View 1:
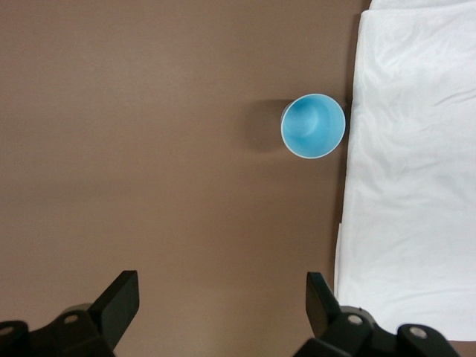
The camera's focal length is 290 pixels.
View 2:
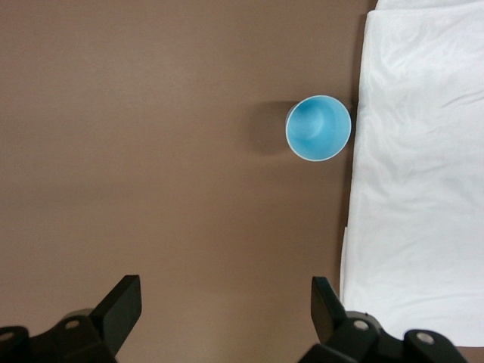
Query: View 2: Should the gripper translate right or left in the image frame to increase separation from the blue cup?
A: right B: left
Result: B
